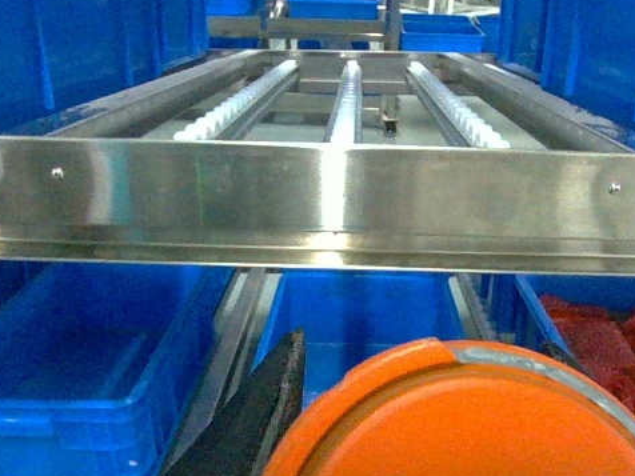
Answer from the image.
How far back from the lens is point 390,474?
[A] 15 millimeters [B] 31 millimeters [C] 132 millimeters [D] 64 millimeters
[D] 64 millimeters
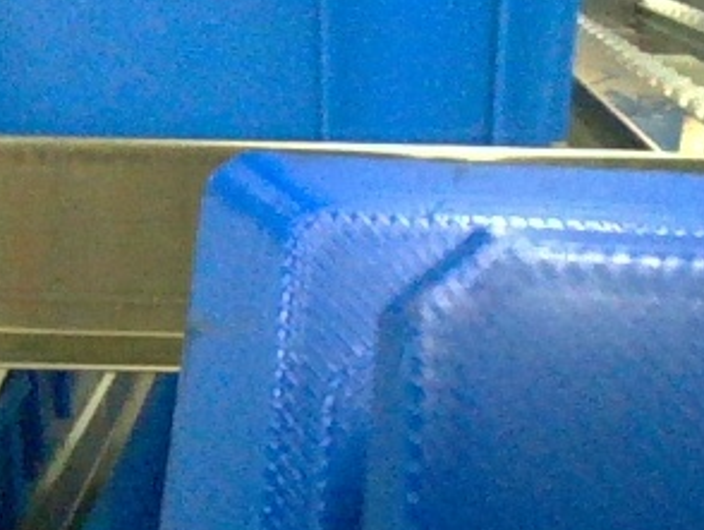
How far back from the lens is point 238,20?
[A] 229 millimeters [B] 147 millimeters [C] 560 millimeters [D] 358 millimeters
[D] 358 millimeters
